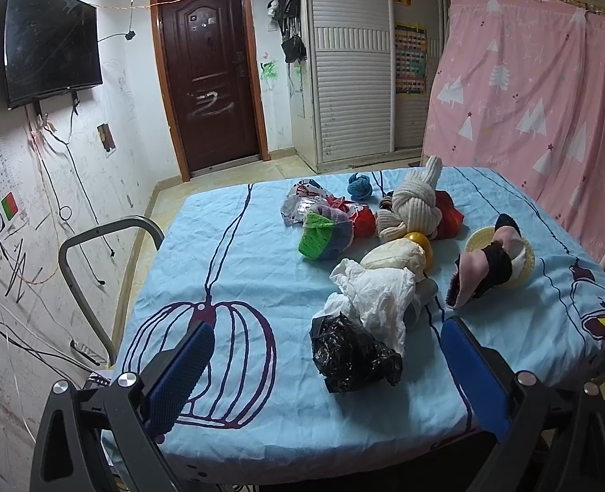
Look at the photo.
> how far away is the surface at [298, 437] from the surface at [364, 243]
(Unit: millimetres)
209
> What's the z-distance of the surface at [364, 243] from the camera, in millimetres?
294
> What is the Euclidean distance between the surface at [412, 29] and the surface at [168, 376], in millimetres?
2713
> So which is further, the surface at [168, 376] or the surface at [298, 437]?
surface at [298, 437]
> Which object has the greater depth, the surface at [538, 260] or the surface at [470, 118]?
surface at [470, 118]
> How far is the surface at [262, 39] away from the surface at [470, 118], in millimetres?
1876
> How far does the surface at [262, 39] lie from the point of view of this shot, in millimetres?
1929
